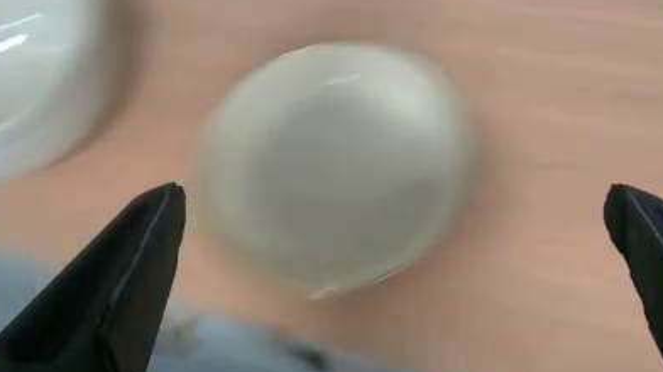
- depth check: the spot at pixel (440, 281) vs the spot at pixel (394, 43), which is farther
= spot at pixel (394, 43)
- At what distance from the camera does the spot at pixel (389, 16) appear? Give it in cm. No need to be exact. Leave out the unit.
= 32
- Work out how far the spot at pixel (394, 43) is from the spot at pixel (357, 49). Give it in cm. No need to be exact. Leave out the unit.
= 2
